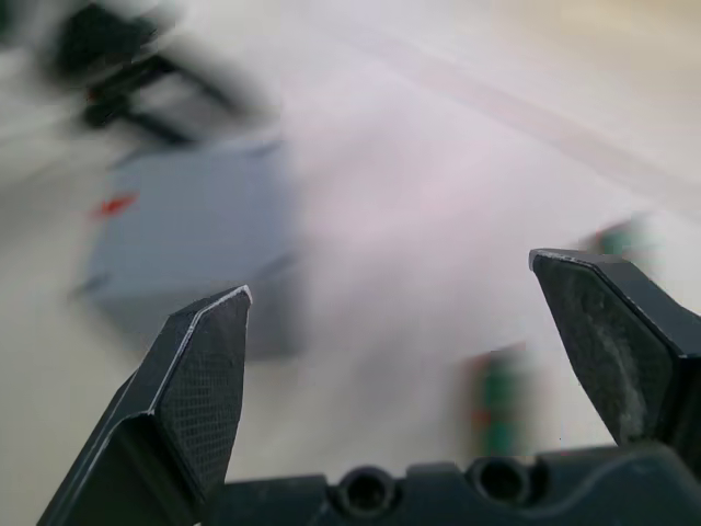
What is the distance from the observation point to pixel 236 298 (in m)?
0.10

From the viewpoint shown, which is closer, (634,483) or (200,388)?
(634,483)

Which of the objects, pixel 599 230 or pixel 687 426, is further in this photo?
pixel 599 230

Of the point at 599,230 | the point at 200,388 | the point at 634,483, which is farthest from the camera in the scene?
the point at 599,230

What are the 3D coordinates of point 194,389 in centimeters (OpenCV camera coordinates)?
(-2.6, 2.2, 7.2)

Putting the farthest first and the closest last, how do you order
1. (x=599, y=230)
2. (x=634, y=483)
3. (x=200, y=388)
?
1. (x=599, y=230)
2. (x=200, y=388)
3. (x=634, y=483)

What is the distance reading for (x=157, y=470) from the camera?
0.06 m

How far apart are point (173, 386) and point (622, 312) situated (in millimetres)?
72

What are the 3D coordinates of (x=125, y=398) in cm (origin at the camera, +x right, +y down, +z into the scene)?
(-3.3, 2.0, 6.2)

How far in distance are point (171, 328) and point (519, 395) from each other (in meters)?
0.14

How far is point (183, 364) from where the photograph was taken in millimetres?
69

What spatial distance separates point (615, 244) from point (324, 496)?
0.758 feet

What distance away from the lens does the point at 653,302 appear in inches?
2.67

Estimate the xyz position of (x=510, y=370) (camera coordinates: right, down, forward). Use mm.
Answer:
(66, 46, 176)

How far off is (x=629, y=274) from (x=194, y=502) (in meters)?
0.08

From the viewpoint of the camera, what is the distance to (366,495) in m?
0.06

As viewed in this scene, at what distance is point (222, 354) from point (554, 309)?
0.07 metres

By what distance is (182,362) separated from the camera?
0.07 meters

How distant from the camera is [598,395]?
7.7cm

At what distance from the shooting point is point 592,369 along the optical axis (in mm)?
79

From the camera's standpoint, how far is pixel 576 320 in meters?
0.08
